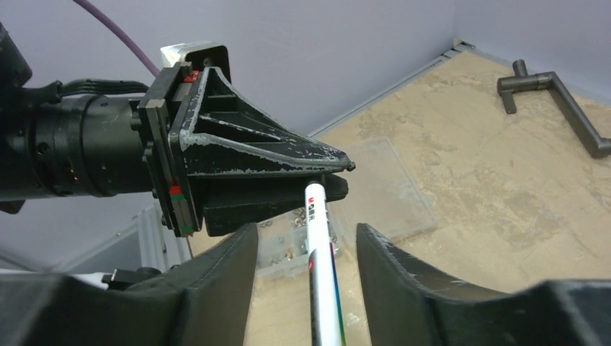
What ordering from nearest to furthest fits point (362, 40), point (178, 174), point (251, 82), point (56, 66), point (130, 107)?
point (178, 174) < point (130, 107) < point (56, 66) < point (251, 82) < point (362, 40)

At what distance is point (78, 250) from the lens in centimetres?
62.7

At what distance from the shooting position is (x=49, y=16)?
409 millimetres

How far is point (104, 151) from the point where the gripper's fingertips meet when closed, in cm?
11.2

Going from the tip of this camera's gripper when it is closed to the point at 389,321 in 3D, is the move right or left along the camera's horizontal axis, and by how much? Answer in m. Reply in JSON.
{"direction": "right", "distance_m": 0.025}

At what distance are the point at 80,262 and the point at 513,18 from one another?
3.179 ft

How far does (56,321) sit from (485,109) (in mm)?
646

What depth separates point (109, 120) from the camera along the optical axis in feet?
0.536

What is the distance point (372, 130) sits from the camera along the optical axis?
612mm

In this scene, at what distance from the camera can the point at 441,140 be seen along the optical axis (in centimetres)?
54.7

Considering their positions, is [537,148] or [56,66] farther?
[537,148]

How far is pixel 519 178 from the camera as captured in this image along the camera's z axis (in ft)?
1.504

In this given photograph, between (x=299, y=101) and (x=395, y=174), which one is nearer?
(x=395, y=174)

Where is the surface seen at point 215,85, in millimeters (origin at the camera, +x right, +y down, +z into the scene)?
(-61, -59, 200)

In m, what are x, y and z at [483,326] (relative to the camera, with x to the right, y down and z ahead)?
(0.027, 0.023, 0.048)

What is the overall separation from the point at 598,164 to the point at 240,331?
0.542 metres

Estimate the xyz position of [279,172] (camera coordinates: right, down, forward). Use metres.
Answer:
(-0.016, -0.002, 0.154)

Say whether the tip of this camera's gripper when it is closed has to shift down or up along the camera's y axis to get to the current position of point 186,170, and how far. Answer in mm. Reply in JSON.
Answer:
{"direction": "up", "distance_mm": 29}

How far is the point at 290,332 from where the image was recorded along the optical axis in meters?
0.414

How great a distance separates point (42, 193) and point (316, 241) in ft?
0.506

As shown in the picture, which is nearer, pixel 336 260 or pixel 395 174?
pixel 336 260

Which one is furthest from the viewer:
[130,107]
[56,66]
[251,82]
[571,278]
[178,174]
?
[251,82]

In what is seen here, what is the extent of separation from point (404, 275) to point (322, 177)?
0.083 metres

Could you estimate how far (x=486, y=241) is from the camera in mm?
414

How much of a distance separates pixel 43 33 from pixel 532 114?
0.747 meters

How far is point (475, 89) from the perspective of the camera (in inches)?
23.72

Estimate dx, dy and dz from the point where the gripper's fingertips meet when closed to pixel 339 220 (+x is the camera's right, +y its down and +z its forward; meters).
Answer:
(0.046, 0.042, 0.353)
